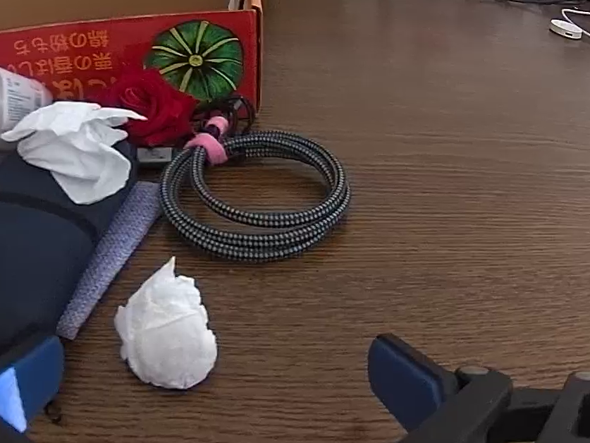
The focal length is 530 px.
**Question:** Treating the picture as a map oriented with south at the top, which is further south: the crumpled tissue or the navy pouch?
**Answer:** The navy pouch

**Question:** If the image were wrongly displayed as its mirror image, which way would one look from the navy pouch to find the crumpled tissue, left or right?
**Answer:** Left

**Question:** Suppose the picture is rotated 270 degrees counterclockwise. Is the navy pouch then in the top or bottom half?
**Answer:** Top

**Question:** In pixel coordinates where y counts downward from the top row, which of the crumpled tissue or the navy pouch has the smaller y value?
**Answer:** The navy pouch

**Question:** If the photo were rotated a quarter turn counterclockwise, would the open red cardboard box at pixel (77, 51) end up nearer the top or bottom?
**Answer:** Bottom

